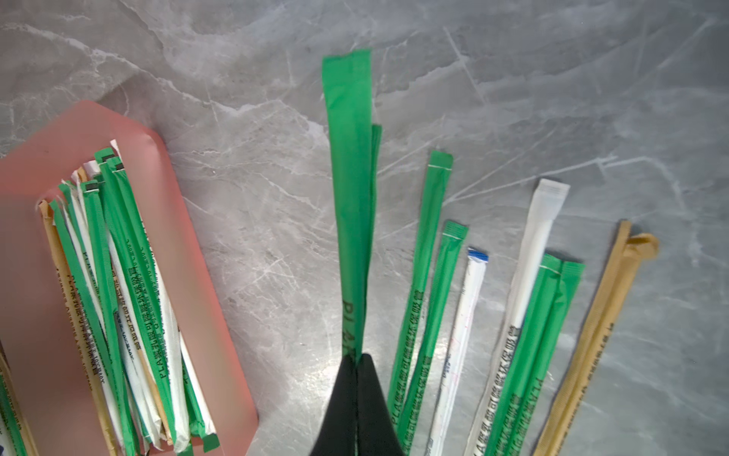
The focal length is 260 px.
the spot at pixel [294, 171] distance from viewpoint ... 0.185 metres
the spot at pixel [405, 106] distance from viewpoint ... 0.165 metres
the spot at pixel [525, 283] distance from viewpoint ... 0.153 metres
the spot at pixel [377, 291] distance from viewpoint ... 0.177 metres
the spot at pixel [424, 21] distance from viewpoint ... 0.158 metres
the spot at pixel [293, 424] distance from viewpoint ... 0.200 metres
